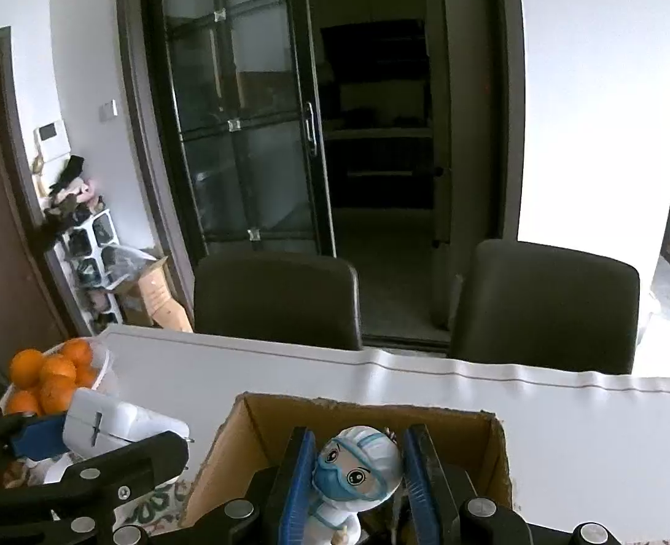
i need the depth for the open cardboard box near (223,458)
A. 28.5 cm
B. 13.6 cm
A.
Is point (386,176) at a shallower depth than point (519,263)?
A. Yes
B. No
B.
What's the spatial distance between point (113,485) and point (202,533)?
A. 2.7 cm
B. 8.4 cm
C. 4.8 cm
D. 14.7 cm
C.
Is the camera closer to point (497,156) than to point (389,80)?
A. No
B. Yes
B.
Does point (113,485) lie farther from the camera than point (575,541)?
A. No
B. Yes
B.
